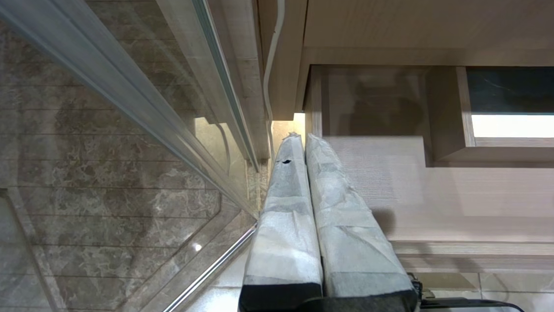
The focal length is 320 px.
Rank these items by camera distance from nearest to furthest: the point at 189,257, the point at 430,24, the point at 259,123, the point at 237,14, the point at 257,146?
the point at 237,14
the point at 430,24
the point at 259,123
the point at 257,146
the point at 189,257

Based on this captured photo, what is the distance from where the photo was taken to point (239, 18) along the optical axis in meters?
0.306

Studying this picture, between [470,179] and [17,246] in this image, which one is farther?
[17,246]

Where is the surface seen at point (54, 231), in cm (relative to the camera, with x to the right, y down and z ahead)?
(-55.9, 18.9, 79.2)

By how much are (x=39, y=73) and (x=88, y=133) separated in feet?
0.803

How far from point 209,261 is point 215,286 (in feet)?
0.222

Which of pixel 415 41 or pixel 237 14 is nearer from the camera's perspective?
pixel 237 14

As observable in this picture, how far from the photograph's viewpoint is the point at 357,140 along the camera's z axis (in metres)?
0.629

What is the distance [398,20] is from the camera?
0.387 meters

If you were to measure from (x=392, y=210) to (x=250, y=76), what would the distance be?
37.5 cm

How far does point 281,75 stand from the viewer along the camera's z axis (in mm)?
512

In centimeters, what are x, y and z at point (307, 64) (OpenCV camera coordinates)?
(4.6, -14.1, 49.5)

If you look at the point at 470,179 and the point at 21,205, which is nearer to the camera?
the point at 470,179

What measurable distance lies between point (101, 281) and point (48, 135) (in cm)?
42.0

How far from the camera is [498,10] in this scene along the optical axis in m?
0.372

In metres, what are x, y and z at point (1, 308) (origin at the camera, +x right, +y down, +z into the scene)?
(-0.562, 0.311, 0.643)

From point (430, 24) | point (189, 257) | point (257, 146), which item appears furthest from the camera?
point (189, 257)

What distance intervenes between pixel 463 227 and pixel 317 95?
376mm

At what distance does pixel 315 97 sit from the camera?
54.0 cm

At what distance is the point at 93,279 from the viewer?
0.765 metres

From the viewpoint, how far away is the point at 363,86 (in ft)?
2.147

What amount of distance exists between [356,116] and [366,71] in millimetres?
97

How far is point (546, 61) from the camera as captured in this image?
49.0 centimetres
